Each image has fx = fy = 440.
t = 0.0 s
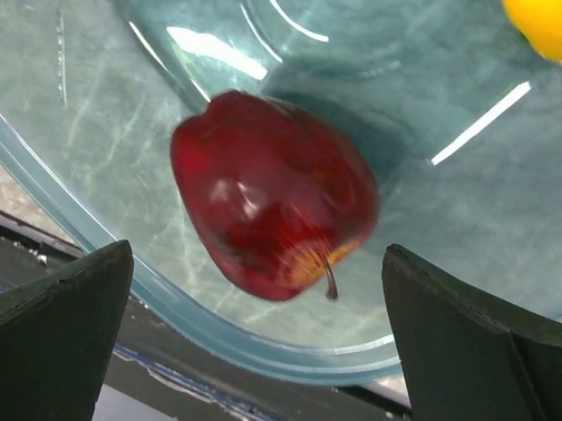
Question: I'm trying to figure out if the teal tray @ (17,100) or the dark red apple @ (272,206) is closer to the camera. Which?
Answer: the dark red apple

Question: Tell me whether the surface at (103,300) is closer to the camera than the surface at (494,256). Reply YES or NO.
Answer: YES

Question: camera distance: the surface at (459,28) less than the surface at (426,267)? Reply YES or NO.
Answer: NO

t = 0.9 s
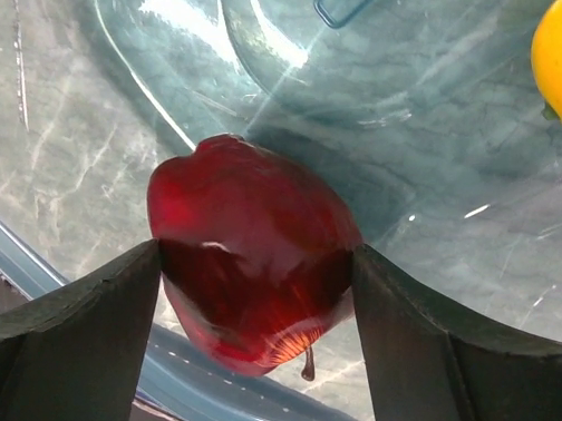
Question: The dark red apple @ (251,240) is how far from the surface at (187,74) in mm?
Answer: 88 millimeters

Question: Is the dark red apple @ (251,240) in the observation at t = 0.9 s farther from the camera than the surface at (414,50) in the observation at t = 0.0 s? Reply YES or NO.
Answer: NO

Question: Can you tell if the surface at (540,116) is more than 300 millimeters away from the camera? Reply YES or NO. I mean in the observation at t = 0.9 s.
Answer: NO

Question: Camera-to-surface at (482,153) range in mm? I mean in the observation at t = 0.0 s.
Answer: 190 millimeters

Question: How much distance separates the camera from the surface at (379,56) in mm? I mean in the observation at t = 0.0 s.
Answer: 185 millimeters

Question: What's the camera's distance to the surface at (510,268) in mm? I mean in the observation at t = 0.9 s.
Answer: 184 millimeters

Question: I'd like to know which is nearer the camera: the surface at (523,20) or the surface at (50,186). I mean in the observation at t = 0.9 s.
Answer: the surface at (523,20)

